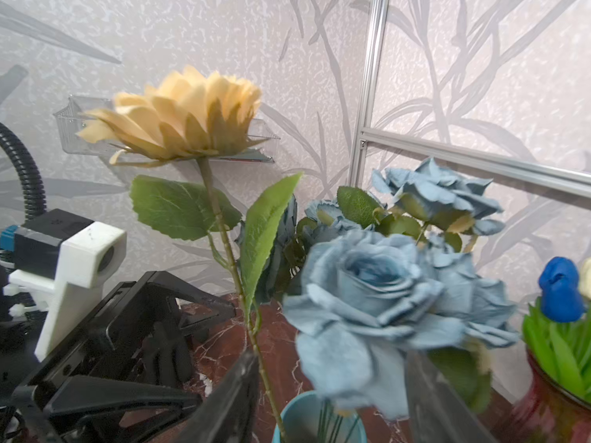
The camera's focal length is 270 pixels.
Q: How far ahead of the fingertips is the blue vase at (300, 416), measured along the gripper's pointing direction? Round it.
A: That'd be 3 inches.
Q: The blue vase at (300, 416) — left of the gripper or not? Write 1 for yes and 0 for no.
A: 1
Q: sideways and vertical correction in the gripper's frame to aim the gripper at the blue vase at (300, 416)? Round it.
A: You'd move 1 inch left and 6 inches down.
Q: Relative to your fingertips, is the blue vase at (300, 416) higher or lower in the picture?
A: In the picture, the blue vase at (300, 416) appears lower than the fingertips.
